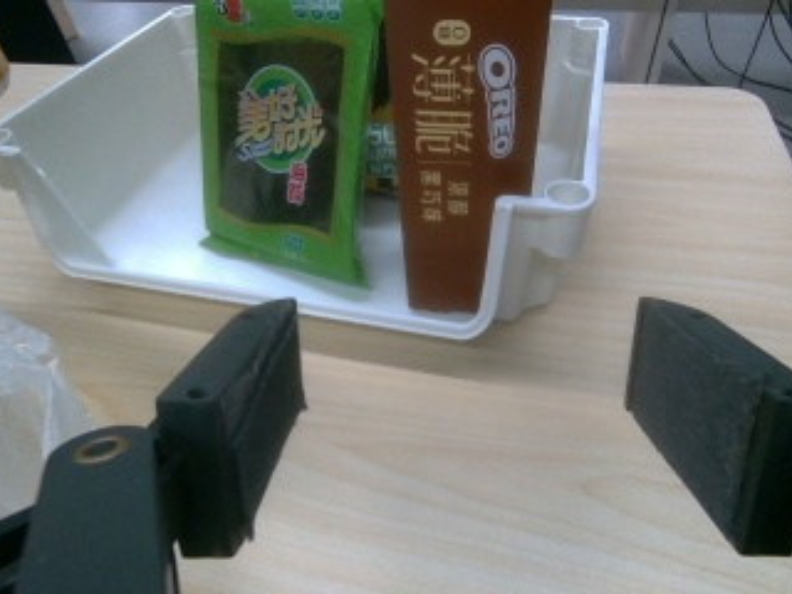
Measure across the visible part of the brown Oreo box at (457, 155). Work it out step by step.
True size ≈ 5.3 cm
Endpoints: (397, 155), (535, 155)
Size in the image = 535 - 397 = 138 px
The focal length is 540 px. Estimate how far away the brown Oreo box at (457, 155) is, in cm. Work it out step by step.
Depth = focal length * true size / size in the image = 540 * 5.3 / 138 = 20.7 cm
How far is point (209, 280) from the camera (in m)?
0.295
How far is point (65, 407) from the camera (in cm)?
13.4
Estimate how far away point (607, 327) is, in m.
0.259
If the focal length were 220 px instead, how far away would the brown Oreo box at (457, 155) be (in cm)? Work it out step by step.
Depth = focal length * true size / size in the image = 220 * 5.3 / 138 = 8.4 cm
